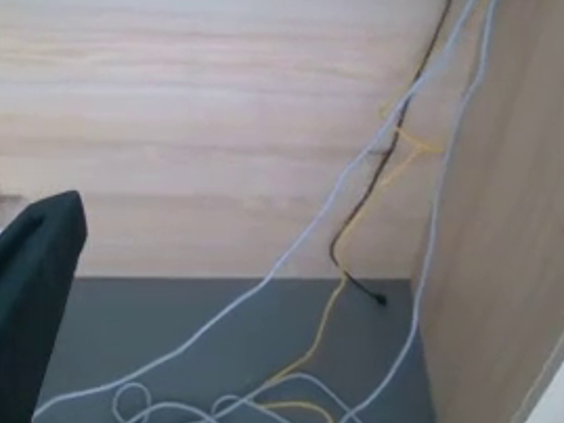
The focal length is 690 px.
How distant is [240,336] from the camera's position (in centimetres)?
125.3

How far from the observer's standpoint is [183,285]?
52.12 inches

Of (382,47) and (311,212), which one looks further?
(311,212)

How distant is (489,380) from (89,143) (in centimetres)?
70.0

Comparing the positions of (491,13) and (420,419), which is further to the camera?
(420,419)

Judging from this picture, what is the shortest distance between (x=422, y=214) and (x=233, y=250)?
35.0 centimetres

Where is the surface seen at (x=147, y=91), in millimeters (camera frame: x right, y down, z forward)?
(-198, -175, 1065)

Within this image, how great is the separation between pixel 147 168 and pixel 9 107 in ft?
0.742

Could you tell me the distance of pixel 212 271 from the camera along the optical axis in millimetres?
1347

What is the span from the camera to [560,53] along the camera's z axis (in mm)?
765

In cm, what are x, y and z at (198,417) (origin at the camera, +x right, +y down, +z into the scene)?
(-13.6, 34.0, 114.4)

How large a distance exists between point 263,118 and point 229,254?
319mm

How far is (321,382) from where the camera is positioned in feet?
3.924

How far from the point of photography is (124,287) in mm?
1314

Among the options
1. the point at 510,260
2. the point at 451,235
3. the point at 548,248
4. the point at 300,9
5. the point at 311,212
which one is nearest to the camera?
the point at 548,248

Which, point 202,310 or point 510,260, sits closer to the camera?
point 510,260

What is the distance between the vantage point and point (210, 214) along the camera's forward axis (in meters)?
1.246

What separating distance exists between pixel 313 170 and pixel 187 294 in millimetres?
344

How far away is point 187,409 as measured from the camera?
1154 mm

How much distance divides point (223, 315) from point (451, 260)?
42.2cm

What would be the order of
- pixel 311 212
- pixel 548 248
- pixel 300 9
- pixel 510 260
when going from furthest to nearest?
pixel 311 212, pixel 300 9, pixel 510 260, pixel 548 248

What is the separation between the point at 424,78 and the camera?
1.054 m

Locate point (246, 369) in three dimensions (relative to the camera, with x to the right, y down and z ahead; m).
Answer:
(-0.060, 0.276, 1.207)
